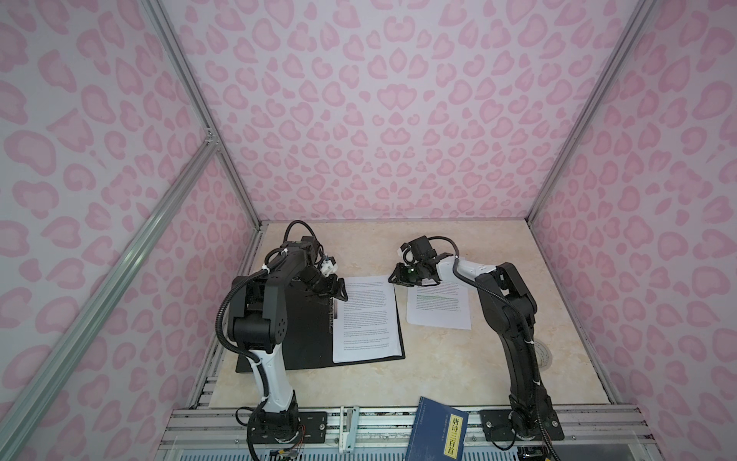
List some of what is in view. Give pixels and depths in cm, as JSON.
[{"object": "aluminium base rail", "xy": [604, 433], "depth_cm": 74.3}, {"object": "aluminium diagonal frame bar", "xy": [87, 319], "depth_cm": 51.9}]
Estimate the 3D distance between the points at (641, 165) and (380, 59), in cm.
75.9
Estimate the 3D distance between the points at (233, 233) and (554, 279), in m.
1.24
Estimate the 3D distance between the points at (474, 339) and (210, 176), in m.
1.01
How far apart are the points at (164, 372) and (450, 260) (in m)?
0.81
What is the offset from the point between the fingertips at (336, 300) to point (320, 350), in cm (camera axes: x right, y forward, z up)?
-3.9, -6.1, -13.7
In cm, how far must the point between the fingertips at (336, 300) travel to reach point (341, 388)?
25.8
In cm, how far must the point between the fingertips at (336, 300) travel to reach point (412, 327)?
26.1
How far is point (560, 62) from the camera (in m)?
0.82
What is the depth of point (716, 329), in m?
0.60
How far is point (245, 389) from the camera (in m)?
0.81
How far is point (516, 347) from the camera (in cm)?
60.8
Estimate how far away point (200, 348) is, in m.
0.90
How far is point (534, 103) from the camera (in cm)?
90.3
